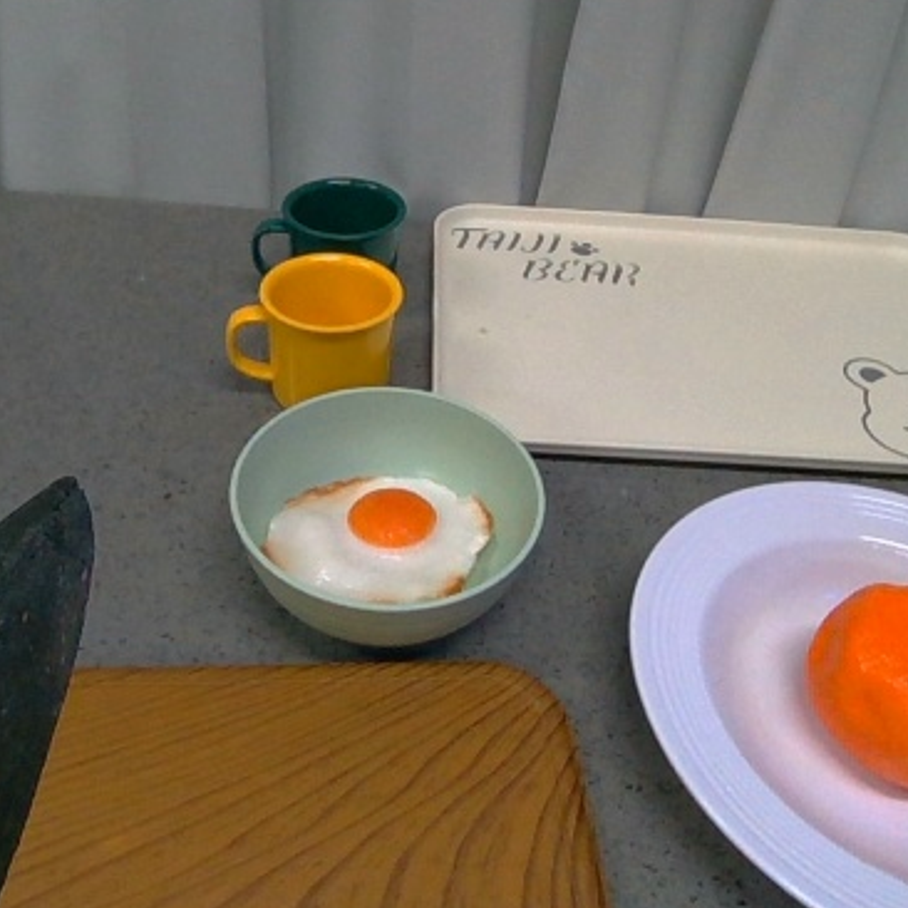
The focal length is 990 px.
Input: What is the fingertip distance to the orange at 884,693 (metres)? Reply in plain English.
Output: I'd put it at 0.327 meters.
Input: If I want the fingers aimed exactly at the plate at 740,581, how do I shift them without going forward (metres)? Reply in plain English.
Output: The move is 0.138 meters right and 0.246 meters down.
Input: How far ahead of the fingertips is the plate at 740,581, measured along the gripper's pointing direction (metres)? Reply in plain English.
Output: That'd be 0.244 meters.
